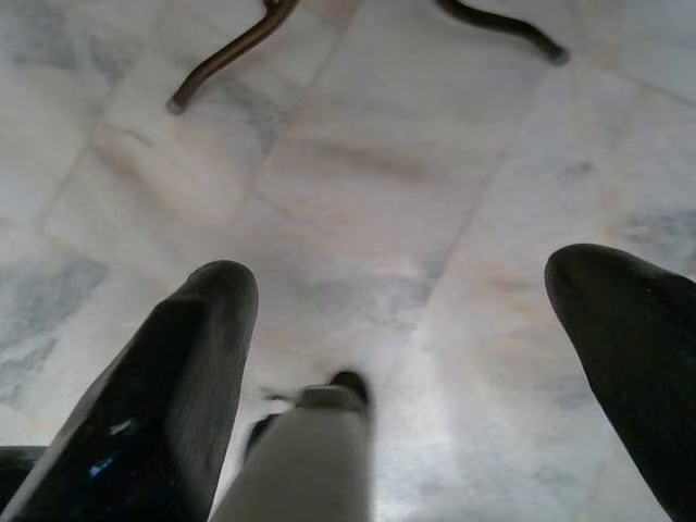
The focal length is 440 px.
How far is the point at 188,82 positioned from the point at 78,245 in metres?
0.299

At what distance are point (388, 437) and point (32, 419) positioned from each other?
1.687ft

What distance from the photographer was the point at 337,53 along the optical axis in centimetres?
70.2

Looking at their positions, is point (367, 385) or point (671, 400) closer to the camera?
point (671, 400)

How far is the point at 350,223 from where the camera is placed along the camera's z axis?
2.154 feet

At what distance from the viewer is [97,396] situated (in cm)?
5.8

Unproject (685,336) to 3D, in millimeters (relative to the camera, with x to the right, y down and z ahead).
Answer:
(48, 11, 62)

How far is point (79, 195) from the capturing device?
0.685 meters

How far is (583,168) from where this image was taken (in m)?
0.666

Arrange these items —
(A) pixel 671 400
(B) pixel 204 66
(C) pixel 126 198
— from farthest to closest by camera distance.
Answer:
(C) pixel 126 198, (B) pixel 204 66, (A) pixel 671 400

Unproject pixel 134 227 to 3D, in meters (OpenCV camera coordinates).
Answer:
(-0.326, -0.046, 0.669)

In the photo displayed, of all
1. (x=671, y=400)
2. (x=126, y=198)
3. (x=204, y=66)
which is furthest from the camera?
(x=126, y=198)

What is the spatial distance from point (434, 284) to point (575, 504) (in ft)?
1.163

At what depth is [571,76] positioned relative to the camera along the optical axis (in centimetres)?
69.9

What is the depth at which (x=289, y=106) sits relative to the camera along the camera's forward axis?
0.687m

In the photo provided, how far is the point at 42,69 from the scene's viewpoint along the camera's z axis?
29.63 inches

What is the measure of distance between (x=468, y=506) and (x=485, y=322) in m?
0.252

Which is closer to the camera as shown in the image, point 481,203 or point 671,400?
point 671,400

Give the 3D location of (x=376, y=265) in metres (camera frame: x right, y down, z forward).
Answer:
(0.043, 0.012, 0.647)

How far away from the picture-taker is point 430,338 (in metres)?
0.632

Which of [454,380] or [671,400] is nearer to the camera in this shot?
[671,400]

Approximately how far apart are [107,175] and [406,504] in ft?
2.171

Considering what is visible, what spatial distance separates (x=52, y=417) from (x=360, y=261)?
0.499 metres
